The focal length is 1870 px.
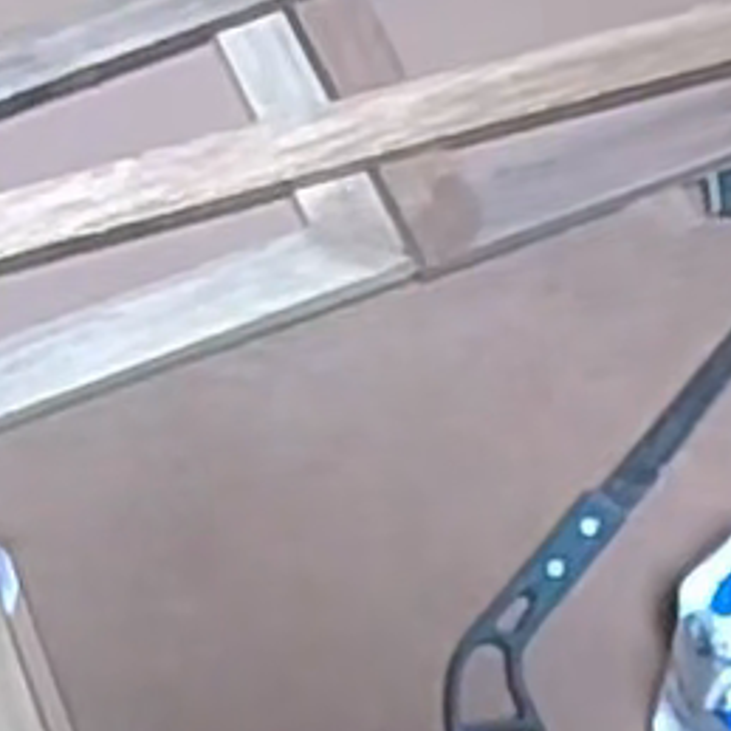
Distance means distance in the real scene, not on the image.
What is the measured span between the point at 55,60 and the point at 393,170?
0.448 feet

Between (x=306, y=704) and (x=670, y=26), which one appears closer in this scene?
(x=306, y=704)

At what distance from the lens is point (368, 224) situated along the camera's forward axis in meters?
0.697

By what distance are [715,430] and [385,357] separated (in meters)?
0.122

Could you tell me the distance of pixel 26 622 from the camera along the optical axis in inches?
25.27

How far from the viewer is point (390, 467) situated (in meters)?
0.670

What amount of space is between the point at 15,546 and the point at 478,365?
7.17 inches

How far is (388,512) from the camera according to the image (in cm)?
66.2

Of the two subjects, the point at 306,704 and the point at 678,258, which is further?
the point at 678,258

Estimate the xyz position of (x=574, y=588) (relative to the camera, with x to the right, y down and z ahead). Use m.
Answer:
(0.073, 0.078, 0.658)

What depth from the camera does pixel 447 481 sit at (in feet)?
2.205

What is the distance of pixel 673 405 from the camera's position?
0.698 m

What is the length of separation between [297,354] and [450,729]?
14.9 centimetres

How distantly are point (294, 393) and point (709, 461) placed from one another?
0.151 m

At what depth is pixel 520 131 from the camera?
0.715m

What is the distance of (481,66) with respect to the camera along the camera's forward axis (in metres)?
0.731

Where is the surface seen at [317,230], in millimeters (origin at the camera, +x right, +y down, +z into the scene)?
(-18, -50, 696)

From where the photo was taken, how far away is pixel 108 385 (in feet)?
2.178

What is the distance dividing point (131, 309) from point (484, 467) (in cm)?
13.9

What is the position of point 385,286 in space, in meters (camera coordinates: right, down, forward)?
(0.007, -0.029, 0.689)
